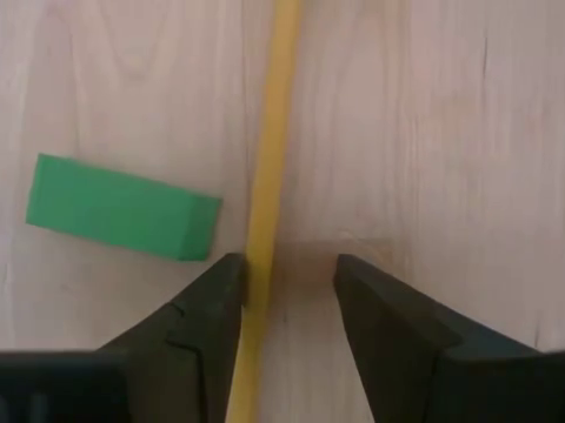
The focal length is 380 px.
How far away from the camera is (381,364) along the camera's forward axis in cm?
8.2

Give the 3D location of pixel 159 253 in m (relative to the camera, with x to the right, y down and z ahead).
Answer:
(-0.033, 0.011, 0.099)

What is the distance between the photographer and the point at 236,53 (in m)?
0.100

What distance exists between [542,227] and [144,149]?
11.3 cm

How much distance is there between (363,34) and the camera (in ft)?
0.334

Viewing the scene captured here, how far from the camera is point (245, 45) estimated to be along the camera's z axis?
100mm

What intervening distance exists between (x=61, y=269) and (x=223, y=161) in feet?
0.179

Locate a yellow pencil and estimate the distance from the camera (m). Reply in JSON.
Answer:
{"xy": [279, 118], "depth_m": 0.102}

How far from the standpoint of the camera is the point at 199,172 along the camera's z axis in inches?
4.04

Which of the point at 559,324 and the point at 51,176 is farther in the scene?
the point at 559,324

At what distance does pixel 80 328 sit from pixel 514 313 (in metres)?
0.125

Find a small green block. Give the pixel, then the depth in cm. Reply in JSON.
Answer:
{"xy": [120, 209], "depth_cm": 9.7}

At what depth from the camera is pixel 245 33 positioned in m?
0.099

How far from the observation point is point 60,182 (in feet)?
0.311

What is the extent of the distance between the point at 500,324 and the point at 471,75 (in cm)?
7.1

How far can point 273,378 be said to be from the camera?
4.34 inches

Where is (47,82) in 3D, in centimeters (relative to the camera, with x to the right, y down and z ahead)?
(-6.3, -3.4, 9.7)
